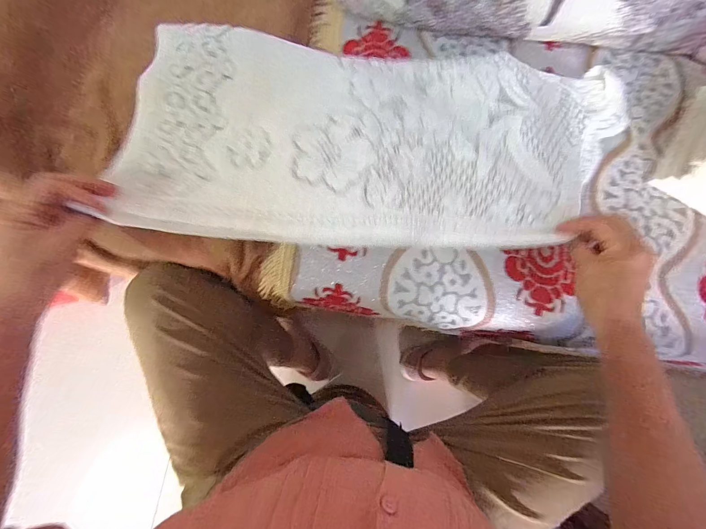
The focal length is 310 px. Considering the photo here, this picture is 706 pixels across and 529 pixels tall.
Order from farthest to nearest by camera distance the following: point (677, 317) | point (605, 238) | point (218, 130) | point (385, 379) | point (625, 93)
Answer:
point (385, 379)
point (625, 93)
point (677, 317)
point (218, 130)
point (605, 238)

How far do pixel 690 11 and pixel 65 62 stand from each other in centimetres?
89.5

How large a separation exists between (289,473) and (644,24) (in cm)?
75.0

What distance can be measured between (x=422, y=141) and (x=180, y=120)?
12.37 inches

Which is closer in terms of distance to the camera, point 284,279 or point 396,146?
point 396,146

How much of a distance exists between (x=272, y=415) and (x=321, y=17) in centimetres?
64.6

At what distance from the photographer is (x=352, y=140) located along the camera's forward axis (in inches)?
15.55

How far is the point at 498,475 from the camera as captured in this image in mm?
412

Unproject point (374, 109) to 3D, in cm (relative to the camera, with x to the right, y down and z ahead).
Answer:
(2.9, -20.8, 41.6)

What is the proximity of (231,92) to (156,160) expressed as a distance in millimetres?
136

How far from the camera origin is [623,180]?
1.567ft

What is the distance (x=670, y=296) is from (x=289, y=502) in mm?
569

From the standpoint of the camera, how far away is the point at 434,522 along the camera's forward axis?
228mm

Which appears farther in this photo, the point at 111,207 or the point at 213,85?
the point at 213,85

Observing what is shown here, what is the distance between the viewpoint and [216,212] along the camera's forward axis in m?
0.358

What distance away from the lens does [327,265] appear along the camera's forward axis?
44.7cm

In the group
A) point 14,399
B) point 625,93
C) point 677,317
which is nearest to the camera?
point 14,399

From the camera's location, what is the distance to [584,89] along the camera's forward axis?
1.601 feet

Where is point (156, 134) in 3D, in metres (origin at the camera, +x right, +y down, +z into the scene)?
(-0.247, -0.163, 0.390)

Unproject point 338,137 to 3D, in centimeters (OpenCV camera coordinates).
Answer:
(-1.8, -16.2, 39.7)

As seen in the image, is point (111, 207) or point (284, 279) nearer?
point (111, 207)

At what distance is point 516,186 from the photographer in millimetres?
406

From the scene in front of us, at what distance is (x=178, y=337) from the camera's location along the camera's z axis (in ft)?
1.404
